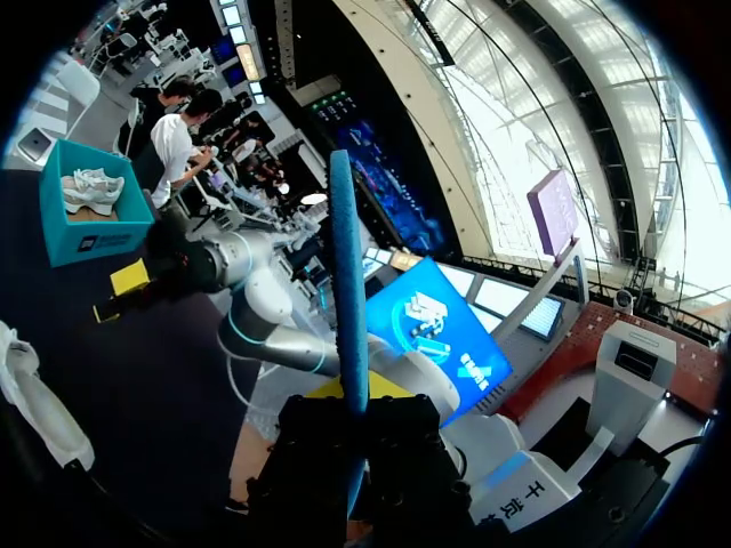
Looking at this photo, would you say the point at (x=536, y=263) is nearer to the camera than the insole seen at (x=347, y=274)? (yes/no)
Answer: No
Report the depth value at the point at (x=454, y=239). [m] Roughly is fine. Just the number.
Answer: 6.31
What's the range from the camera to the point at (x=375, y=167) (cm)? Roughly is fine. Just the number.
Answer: 595
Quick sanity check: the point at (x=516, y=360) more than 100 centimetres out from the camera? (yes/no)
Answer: Yes
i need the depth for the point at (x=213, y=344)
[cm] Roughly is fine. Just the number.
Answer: 72
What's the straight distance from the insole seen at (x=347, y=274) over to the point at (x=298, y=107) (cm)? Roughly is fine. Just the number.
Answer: 747
